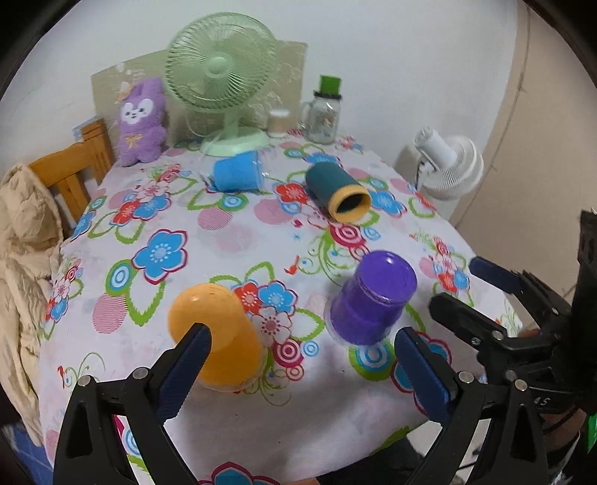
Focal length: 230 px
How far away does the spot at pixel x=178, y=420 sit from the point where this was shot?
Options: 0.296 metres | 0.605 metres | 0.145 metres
0.145 metres
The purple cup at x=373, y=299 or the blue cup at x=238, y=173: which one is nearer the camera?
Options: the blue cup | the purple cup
the purple cup
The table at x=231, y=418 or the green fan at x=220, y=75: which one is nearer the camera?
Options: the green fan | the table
the table
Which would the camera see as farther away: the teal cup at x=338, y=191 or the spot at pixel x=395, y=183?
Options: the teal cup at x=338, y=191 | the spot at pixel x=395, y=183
the spot at pixel x=395, y=183
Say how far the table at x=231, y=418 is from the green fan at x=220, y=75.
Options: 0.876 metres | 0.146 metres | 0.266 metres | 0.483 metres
0.483 metres
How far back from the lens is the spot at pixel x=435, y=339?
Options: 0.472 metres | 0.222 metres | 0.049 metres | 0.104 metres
0.222 metres
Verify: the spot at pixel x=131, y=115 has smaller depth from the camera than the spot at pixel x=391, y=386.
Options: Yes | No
No
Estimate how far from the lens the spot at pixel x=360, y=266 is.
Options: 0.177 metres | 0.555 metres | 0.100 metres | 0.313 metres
0.177 metres
